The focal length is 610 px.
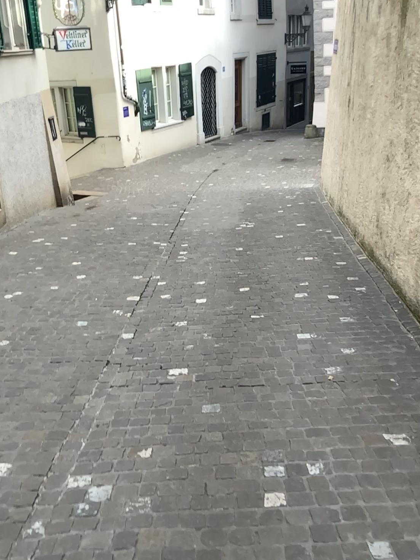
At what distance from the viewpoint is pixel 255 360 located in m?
3.98

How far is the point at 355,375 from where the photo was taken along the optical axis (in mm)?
3668

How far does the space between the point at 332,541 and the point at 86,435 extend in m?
1.42

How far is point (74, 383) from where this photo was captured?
12.4 ft

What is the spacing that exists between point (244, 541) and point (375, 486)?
63 centimetres

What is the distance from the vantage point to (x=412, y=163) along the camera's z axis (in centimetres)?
452

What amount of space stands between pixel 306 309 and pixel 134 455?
2387mm

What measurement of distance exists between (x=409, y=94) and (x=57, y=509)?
3.68 metres

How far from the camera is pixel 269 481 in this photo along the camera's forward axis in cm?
262

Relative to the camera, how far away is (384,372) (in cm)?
369

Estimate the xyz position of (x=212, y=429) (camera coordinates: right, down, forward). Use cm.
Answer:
(1, 76, 311)

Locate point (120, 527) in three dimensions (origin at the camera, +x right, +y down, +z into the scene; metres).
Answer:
(-0.35, 0.96, 2.38)

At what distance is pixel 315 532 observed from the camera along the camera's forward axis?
7.45ft

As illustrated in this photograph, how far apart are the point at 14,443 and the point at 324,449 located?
153 centimetres

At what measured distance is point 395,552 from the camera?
7.03 ft

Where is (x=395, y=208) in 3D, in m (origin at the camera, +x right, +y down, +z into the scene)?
(1.48, -0.57, 4.92)

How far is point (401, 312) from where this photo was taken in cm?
477
